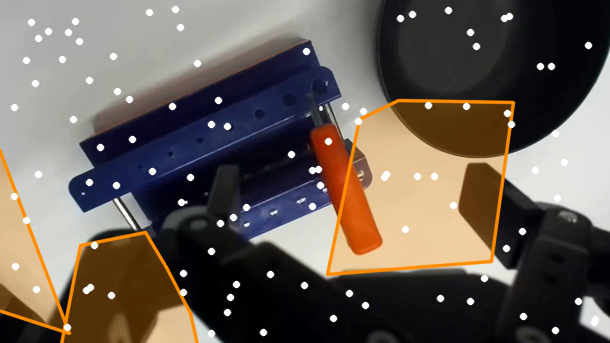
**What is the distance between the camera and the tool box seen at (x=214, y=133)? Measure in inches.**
11 in

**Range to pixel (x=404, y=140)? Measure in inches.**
15 in

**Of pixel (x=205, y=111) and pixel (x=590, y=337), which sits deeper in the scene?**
pixel (x=205, y=111)

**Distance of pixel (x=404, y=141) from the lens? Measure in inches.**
15 in

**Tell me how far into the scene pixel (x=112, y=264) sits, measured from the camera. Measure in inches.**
4 in

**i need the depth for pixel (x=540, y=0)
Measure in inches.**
13 in

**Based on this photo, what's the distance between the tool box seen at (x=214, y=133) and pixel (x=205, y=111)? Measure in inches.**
2 in

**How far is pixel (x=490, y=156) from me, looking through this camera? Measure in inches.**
13 in

